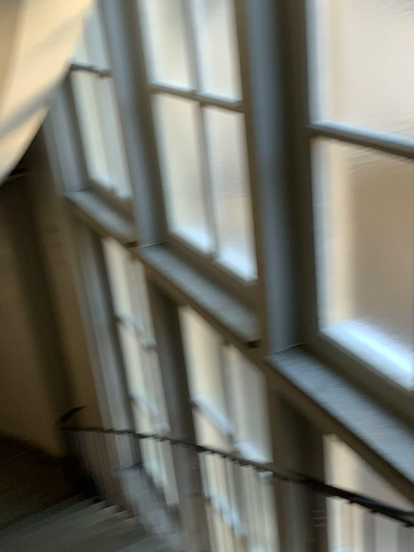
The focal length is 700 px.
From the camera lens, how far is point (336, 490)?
121 inches

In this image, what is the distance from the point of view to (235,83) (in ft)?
9.29

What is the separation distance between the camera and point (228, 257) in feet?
12.8

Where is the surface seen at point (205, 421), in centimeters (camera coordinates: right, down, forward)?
(-1, 96, 459)

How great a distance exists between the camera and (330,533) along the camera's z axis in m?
3.32

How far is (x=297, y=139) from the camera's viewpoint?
261 cm

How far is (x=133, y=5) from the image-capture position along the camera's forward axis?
3832 millimetres

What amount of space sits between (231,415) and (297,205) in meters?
1.67

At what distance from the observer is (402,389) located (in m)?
2.43

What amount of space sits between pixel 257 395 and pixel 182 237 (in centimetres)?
131

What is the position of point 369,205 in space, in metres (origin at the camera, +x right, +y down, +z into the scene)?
(0.54, -0.23, 2.28)

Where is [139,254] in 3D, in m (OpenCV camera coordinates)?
(-0.40, -0.13, 4.18)

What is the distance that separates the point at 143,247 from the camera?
4169 millimetres

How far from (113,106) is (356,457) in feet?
8.17

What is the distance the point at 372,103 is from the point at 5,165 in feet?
9.72

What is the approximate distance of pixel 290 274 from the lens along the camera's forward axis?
286 cm
